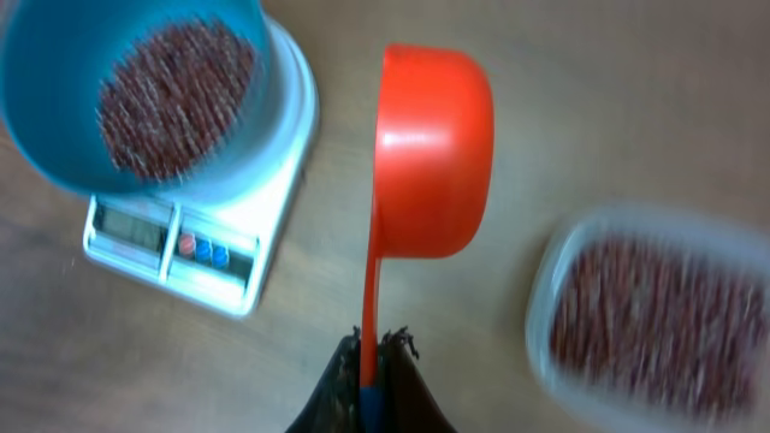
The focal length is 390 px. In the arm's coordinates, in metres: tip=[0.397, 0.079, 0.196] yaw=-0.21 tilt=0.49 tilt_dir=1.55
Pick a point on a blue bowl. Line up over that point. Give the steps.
Blue bowl: at (70, 36)
Going straight down, the gripper lands at: (409, 275)
Error right in the picture: about -0.224 m
Error up in the picture: about 0.161 m
Picture right, in the arm's axes = (cos(yaw), sin(yaw)) = (cos(-0.21), sin(-0.21)) = (0.978, -0.208)
Picture up, in the arm's axes = (-sin(yaw), cos(yaw)) = (0.208, 0.978)
Move = error right * picture right + error up * picture up = -0.224 * (0.978, -0.208) + 0.161 * (0.208, 0.978) = (-0.186, 0.204) m
Goal = tip + move = (0.397, 0.079) + (-0.186, 0.204) = (0.211, 0.283) m
Distance to move = sqrt((-0.186)^2 + 0.204^2) = 0.276 m
Lined up already (within 0.02 m)? 0.276 >= 0.02, so no
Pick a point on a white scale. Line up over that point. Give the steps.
White scale: at (188, 239)
Going straight down, the gripper lands at: (409, 275)
Error right in the picture: about -0.169 m
Error up in the picture: about 0.025 m
Picture right, in the arm's axes = (cos(yaw), sin(yaw)) = (cos(-0.21), sin(-0.21)) = (0.978, -0.208)
Picture up, in the arm's axes = (-sin(yaw), cos(yaw)) = (0.208, 0.978)
Move = error right * picture right + error up * picture up = -0.169 * (0.978, -0.208) + 0.025 * (0.208, 0.978) = (-0.160, 0.060) m
Goal = tip + move = (0.397, 0.079) + (-0.160, 0.060) = (0.237, 0.139) m
Distance to move = sqrt((-0.160)^2 + 0.060^2) = 0.171 m
Lined up already (within 0.02 m)? 0.171 >= 0.02, so no
